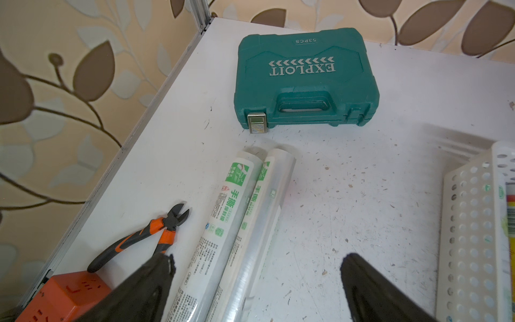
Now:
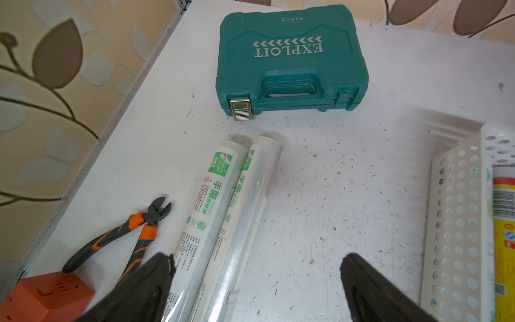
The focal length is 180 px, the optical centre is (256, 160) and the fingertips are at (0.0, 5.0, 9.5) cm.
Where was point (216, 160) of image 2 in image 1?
[233, 170]
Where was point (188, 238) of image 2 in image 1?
[206, 244]
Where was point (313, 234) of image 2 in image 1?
[325, 245]
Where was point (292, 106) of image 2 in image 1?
[305, 121]
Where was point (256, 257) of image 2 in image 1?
[269, 265]
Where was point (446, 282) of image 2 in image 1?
[461, 299]
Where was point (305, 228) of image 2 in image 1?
[318, 239]
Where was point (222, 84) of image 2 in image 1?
[240, 100]
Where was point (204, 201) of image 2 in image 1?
[222, 208]
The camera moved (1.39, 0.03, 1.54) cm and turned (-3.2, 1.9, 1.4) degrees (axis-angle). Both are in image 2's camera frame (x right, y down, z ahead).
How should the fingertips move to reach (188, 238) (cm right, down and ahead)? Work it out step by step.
Match in image 1: (206, 244)
Lens distortion: small
Corrected for the turn = (206, 244) rotated by (3.2, -1.9, -1.4) degrees = (203, 234)
Parallax in x = 203 − 188 = 15 px
Pixels from centre = 203 − 256 = -53 px
Depth = (focal length × move right − pixels from centre × move ahead) / parallax = (180 × 1.39 − (-53) × 1.54) / 15 = (250.2 − (-81.62)) / 15 = 331.82 / 15 = 22.1 cm
Right of the camera ≈ -8.5 cm
Down from the camera ≈ 9.1 cm
From the fingertips = (right, down, depth) − fingertips = (-8.5, 9.1, 22.1) − (0.0, 5.0, 9.5) = (-8.5, 4.1, 12.6) cm
Between the fingers? no
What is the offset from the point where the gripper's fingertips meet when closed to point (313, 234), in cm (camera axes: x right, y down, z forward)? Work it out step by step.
Match in image 1: (325, 245)
Lens distortion: small
Corrected for the turn = (325, 245) rotated by (3.2, -1.9, -1.4) degrees = (319, 231)
Parallax in x = 319 − 313 = 6 px, too small to triangulate
Depth ≈ 26.1 cm
Right of the camera ≈ 8.2 cm
Down from the camera ≈ 10.1 cm
From the fingertips = (right, down, depth) − fingertips = (8.2, 10.1, 26.1) − (0.0, 5.0, 9.5) = (8.2, 5.1, 16.6) cm
Between the fingers? no
